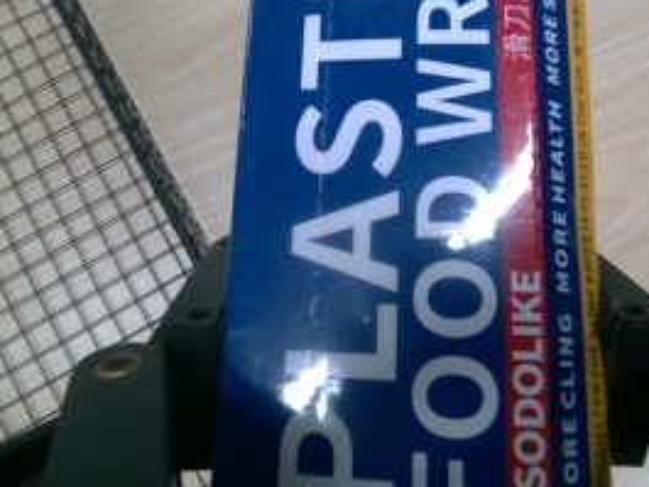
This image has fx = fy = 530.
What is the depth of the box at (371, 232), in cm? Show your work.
Real size ~ 5.0 cm
Edges: (233, 232), (591, 232)
Size in pixels = 591 - 233 = 358 px
Depth = focal length * real size / size in pixels = 530 * 5.0 / 358 = 7.4 cm
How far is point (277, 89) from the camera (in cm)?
7.9
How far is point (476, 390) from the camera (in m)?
0.069
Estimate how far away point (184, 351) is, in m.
0.077
